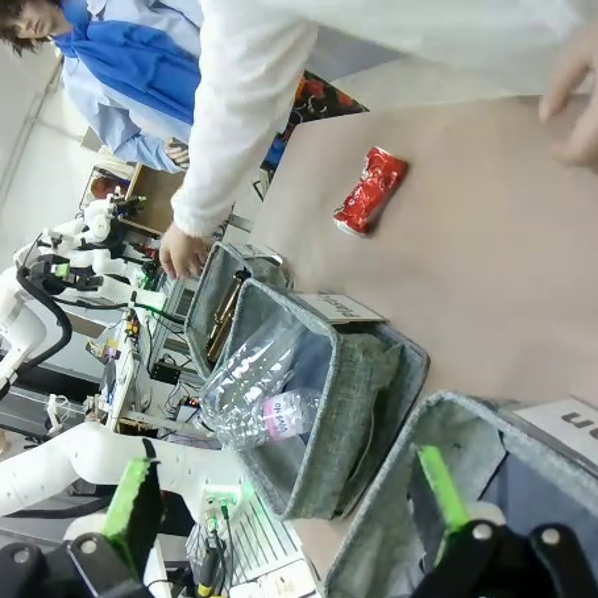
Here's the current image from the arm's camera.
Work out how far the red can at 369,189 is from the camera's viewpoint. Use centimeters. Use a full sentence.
The distance from the camera to the red can at 369,189 is 61.1 centimeters.
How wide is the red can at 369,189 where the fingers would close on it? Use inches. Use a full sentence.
Width-wise, the red can at 369,189 comes in at 2.0 inches.
